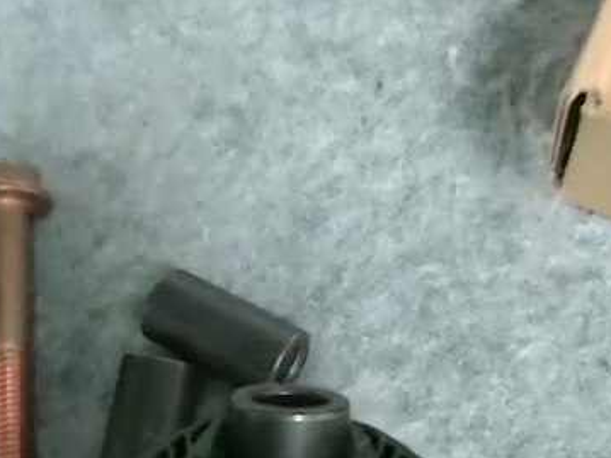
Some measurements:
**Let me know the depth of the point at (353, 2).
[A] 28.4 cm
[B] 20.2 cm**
B

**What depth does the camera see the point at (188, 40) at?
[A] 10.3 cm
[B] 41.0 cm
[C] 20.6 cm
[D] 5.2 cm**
C

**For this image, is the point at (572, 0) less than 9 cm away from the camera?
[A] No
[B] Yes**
A

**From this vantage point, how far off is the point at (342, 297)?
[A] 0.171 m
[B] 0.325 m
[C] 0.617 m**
A

